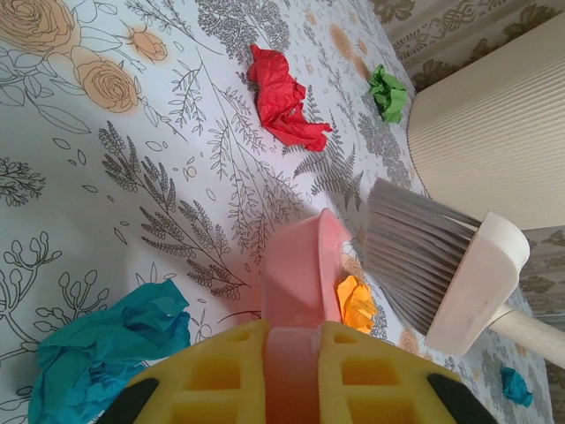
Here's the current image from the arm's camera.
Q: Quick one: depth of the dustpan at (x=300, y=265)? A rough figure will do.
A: Maybe 6 inches.
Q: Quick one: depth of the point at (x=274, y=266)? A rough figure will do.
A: Maybe 6 inches.
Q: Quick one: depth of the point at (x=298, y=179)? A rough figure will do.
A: Maybe 10 inches.
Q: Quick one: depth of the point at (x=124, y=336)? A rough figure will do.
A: Maybe 4 inches.
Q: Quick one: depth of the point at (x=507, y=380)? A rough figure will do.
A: Maybe 20 inches.
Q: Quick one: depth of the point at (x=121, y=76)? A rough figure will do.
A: Maybe 7 inches.
